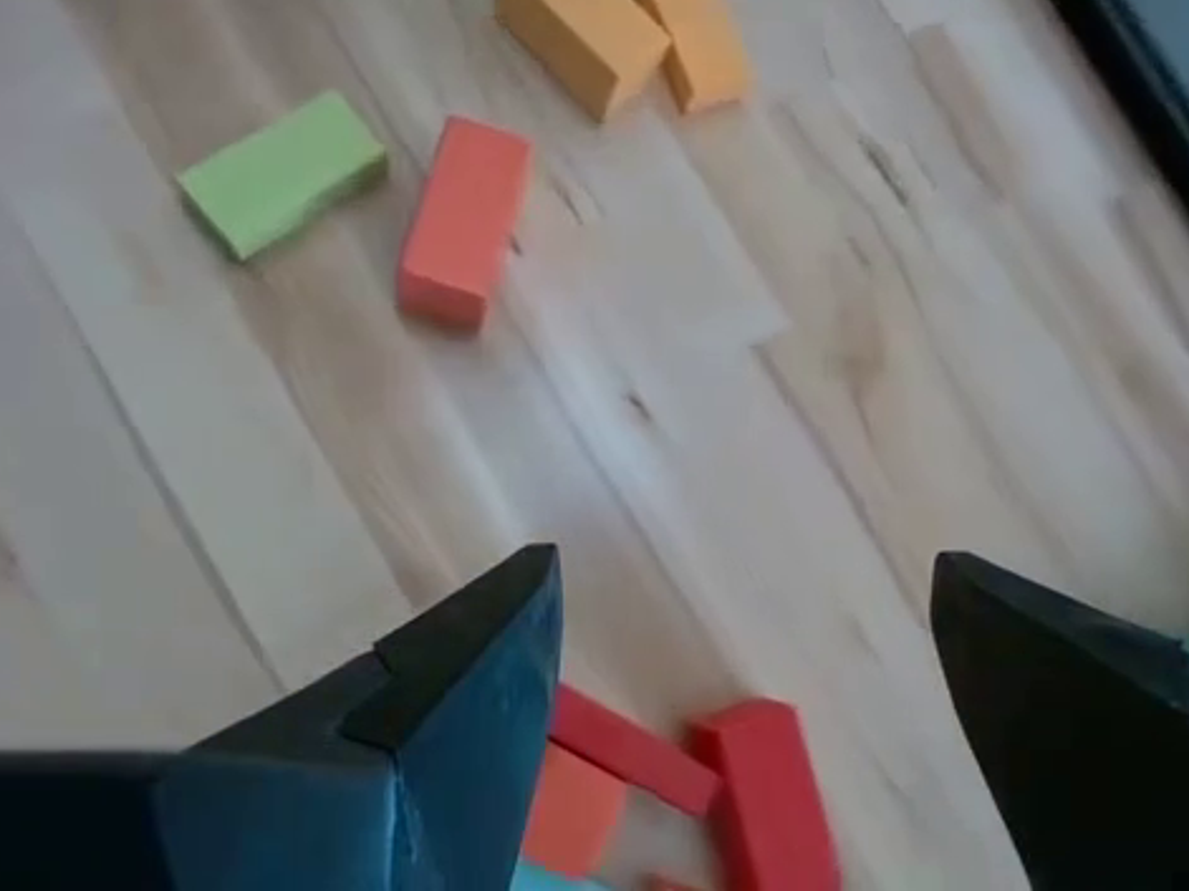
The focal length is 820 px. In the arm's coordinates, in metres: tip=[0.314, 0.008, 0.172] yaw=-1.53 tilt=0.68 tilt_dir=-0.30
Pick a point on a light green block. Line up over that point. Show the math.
Light green block: at (281, 172)
Spot straight below the gripper: (574, 635)
Gap right in the image ≈ -0.105 m
Gap up in the image ≈ 0.145 m
Image right, in the arm's axes = (cos(yaw), sin(yaw)) = (cos(-1.53), sin(-1.53)) = (0.041, -0.999)
Image up, in the arm's axes = (-sin(yaw), cos(yaw)) = (0.999, 0.041)
Move = gap right * image right + gap up * image up = -0.105 * (0.041, -0.999) + 0.145 * (0.999, 0.041) = (0.141, 0.111) m
Target = tip + move = (0.314, 0.008) + (0.141, 0.111) = (0.455, 0.119) m
Length of the move = sqrt(0.141^2 + 0.111^2) = 0.179 m
Already lined up (within 0.02 m)? 0.179 >= 0.02, so no
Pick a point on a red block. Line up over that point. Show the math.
Red block: at (771, 826)
Spot straight below the gripper: (574, 635)
Gap right in the image ≈ 0.060 m
Gap up in the image ≈ -0.057 m
Image right, in the arm's axes = (cos(yaw), sin(yaw)) = (cos(-1.53), sin(-1.53)) = (0.041, -0.999)
Image up, in the arm's axes = (-sin(yaw), cos(yaw)) = (0.999, 0.041)
Move = gap right * image right + gap up * image up = 0.060 * (0.041, -0.999) + (-0.057) * (0.999, 0.041) = (-0.054, -0.062) m
Target = tip + move = (0.314, 0.008) + (-0.054, -0.062) = (0.260, -0.054) m
Length of the move = sqrt((-0.054)^2 + (-0.062)^2) = 0.082 m
Already lined up (within 0.02 m)? 0.082 >= 0.02, so no
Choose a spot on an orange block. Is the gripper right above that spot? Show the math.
Orange block: at (450, 263)
Spot straight below the gripper: (574, 635)
Gap right in the image ≈ -0.048 m
Gap up in the image ≈ 0.114 m
Image right, in the arm's axes = (cos(yaw), sin(yaw)) = (cos(-1.53), sin(-1.53)) = (0.041, -0.999)
Image up, in the arm's axes = (-sin(yaw), cos(yaw)) = (0.999, 0.041)
Move = gap right * image right + gap up * image up = -0.048 * (0.041, -0.999) + 0.114 * (0.999, 0.041) = (0.112, 0.053) m
Target = tip + move = (0.314, 0.008) + (0.112, 0.053) = (0.426, 0.061) m
Length of the move = sqrt(0.112^2 + 0.053^2) = 0.124 m
Lined up (within 0.02 m)? 0.124 >= 0.02, so no
